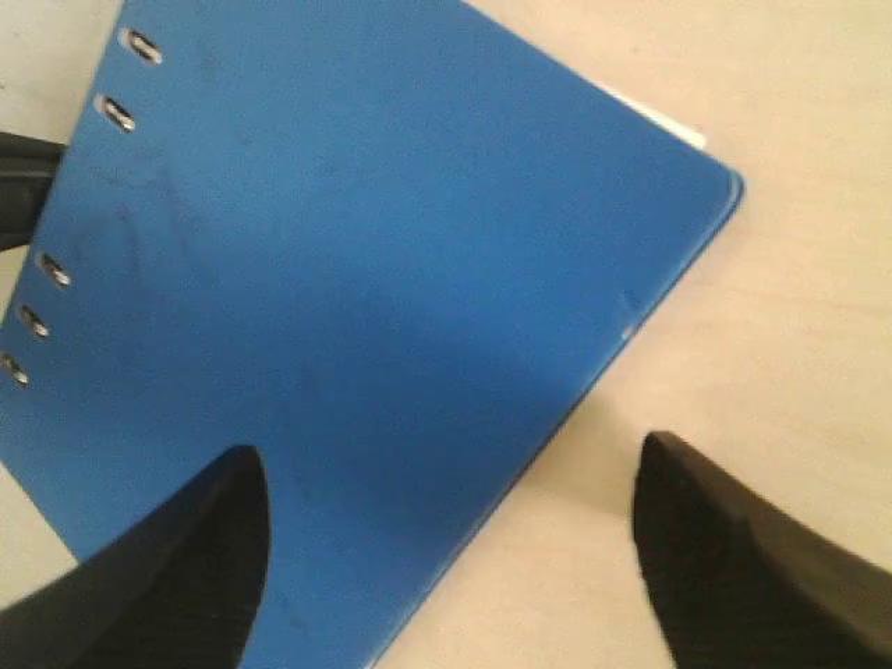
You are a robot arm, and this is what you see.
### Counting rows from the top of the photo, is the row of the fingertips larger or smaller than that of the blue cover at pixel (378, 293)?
larger

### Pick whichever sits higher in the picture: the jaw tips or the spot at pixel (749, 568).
the jaw tips

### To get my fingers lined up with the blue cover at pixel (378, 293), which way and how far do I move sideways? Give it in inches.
0.6 inches left

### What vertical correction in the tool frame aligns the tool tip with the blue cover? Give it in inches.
1.0 inches up

